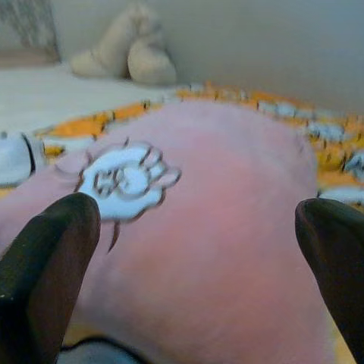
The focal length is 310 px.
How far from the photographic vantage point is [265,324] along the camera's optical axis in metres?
0.162

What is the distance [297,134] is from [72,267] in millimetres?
361

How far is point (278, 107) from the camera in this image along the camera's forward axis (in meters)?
1.119

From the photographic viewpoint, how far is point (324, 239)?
0.292 feet

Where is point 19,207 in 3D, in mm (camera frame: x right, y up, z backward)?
(-102, -16, -192)

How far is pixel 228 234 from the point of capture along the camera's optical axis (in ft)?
0.601

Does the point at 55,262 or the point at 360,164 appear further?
the point at 360,164

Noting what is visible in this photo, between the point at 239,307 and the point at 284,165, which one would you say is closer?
the point at 239,307

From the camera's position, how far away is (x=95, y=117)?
741mm

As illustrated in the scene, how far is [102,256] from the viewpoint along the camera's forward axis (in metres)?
0.171

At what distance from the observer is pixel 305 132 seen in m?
0.860

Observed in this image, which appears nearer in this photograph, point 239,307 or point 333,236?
point 333,236

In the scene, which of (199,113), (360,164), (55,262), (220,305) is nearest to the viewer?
(55,262)

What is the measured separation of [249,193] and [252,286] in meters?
0.066

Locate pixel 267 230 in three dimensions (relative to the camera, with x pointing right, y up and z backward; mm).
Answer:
(54, -30, -194)

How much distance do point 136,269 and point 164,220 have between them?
0.033 m

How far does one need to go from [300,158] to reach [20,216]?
25.7 centimetres

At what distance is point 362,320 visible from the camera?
0.241ft

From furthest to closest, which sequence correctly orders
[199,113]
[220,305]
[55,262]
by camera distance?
[199,113], [220,305], [55,262]

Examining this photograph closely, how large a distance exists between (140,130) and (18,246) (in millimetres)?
211

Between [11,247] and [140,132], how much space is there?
8.05 inches

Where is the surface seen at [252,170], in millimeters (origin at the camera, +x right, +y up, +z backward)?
(54, 9, -236)

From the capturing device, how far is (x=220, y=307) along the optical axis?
0.526 ft
